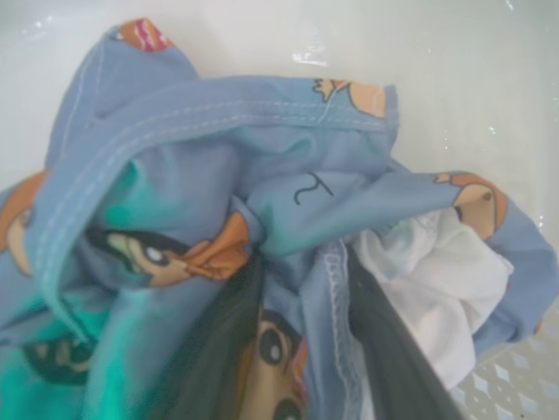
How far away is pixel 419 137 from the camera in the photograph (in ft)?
0.410

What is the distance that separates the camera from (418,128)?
0.124m

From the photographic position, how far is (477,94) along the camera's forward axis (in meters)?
0.116

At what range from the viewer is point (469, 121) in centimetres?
12.0

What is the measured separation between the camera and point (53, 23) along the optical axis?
0.329ft

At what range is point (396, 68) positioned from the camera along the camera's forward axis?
116 mm

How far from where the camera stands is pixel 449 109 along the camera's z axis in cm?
12.0

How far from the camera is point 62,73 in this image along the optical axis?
113 millimetres
